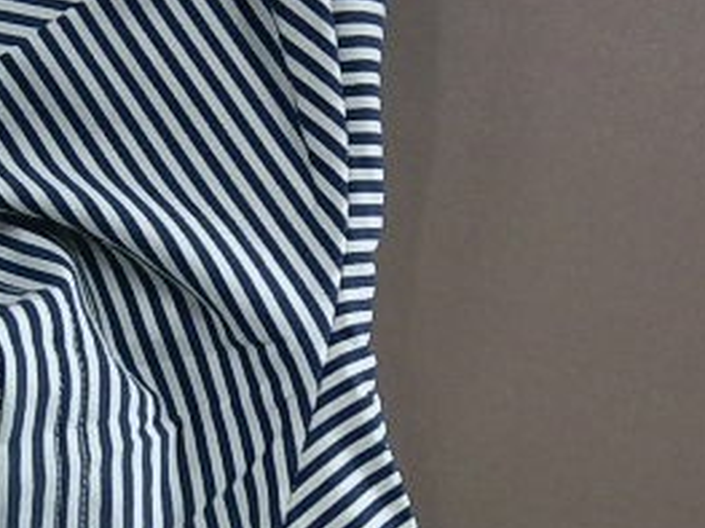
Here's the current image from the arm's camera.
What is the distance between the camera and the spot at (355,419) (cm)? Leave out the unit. 32.0
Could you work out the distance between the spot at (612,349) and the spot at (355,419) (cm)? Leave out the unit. 7.3
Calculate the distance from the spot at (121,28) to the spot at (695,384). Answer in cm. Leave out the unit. 18.1
